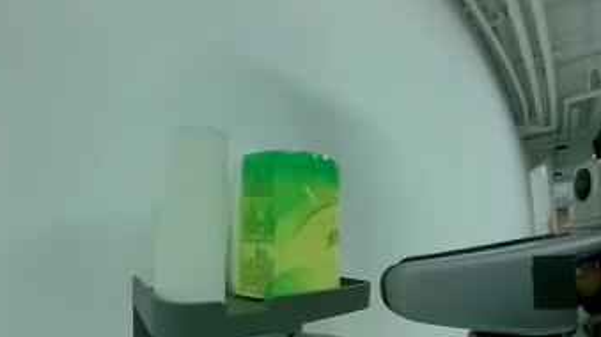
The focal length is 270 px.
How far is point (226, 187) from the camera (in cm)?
15.0
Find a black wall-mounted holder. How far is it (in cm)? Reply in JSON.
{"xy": [249, 309], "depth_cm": 14.2}
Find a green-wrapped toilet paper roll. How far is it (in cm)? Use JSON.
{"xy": [289, 224], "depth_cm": 17.2}
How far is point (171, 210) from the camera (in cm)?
13.3
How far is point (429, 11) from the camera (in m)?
0.674
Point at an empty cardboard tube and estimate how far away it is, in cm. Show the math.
Position in the image: (195, 211)
Endpoints: (159, 211), (230, 219)
Span in the image = √((230 − 159)² + (219 − 211)²) = 71 px
Physical span ≈ 3.8 cm
Depth = focal length × physical span ÷ span in the image = 270 × 3.8 ÷ 71 = 14.5 cm
